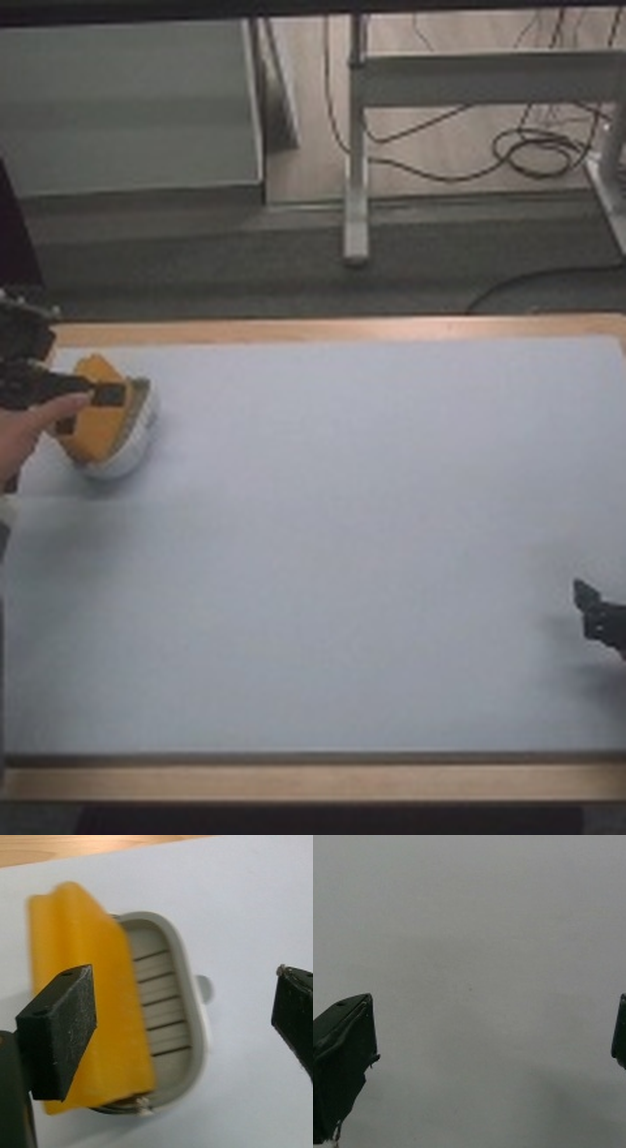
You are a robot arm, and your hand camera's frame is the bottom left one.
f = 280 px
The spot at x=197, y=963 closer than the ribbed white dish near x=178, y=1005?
No.
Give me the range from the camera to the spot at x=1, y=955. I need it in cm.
21.9 centimetres.
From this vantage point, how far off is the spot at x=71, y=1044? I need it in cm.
8.6 centimetres.
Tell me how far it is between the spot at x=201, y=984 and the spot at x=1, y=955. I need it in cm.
15.2 centimetres.
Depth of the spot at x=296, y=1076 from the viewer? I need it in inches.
9.0 inches.
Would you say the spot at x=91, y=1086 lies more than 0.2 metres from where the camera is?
No.
